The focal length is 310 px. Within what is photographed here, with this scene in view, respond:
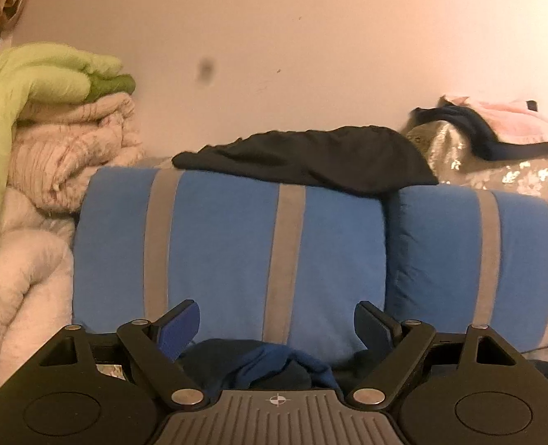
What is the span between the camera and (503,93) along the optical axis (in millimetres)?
633

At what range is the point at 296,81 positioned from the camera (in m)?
0.713

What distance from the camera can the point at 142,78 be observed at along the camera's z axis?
2.438 feet

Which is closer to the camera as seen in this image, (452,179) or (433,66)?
(452,179)

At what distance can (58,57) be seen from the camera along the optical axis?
40.6 cm

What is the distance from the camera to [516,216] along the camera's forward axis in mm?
440

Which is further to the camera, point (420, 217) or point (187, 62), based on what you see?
point (187, 62)

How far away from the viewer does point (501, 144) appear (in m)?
0.470

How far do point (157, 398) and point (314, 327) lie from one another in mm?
428

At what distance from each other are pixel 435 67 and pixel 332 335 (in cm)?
70.7

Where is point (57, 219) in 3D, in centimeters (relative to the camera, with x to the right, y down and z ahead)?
(-40.9, -1.1, 47.5)

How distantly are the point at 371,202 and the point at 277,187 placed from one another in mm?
163

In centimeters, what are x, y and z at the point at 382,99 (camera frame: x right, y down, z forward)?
(27.4, -31.5, 69.9)

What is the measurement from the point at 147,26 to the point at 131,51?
0.087m

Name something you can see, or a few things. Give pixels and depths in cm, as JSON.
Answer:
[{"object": "blue striped pillows", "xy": [231, 258], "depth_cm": 45.8}]

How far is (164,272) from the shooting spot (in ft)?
1.476

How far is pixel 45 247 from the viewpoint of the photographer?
0.381 metres

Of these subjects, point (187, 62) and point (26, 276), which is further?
point (187, 62)
